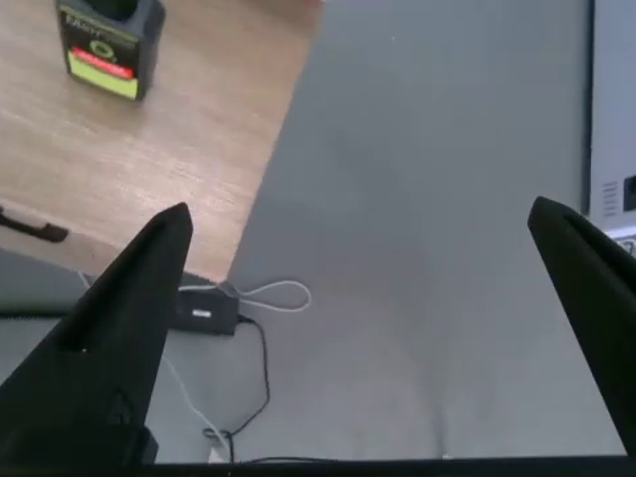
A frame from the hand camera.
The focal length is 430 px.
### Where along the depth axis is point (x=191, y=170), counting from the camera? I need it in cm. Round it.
41cm

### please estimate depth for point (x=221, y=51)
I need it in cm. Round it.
43cm

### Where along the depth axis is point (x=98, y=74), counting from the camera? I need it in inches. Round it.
14in

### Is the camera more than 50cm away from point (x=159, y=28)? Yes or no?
no

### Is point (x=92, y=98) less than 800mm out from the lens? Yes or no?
yes

